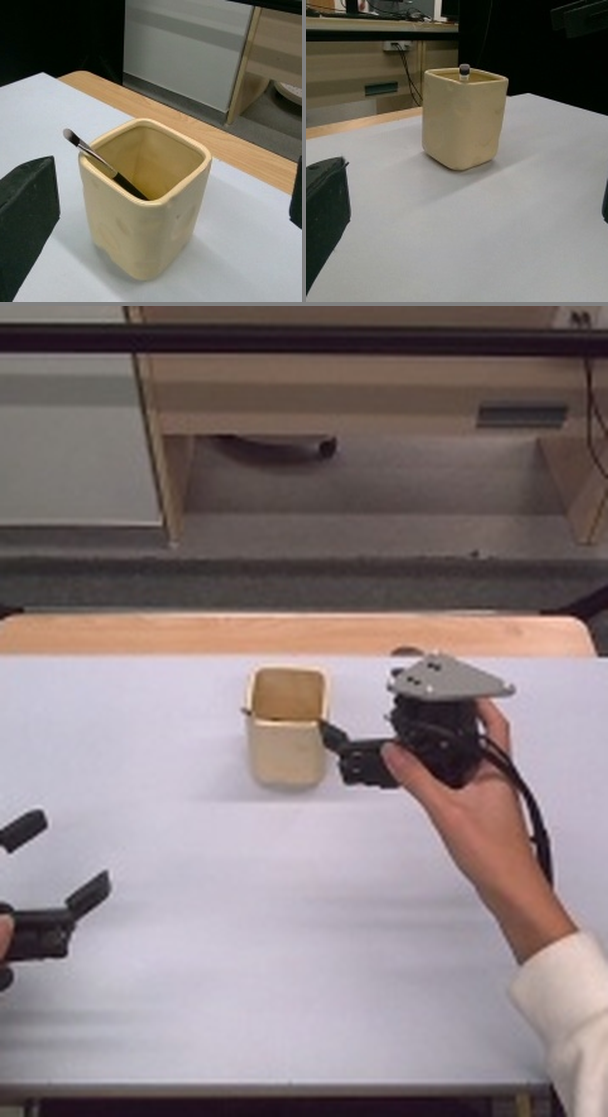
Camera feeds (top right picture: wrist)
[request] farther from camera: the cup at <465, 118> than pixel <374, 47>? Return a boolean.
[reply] false
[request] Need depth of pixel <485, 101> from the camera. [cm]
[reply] around 30.2 centimeters
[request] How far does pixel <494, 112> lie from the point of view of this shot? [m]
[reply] around 0.321 meters
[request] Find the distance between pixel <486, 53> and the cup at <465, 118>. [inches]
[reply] around 48.6 inches
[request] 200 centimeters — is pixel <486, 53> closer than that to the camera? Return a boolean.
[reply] true
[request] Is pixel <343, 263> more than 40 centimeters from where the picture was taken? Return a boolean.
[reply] false
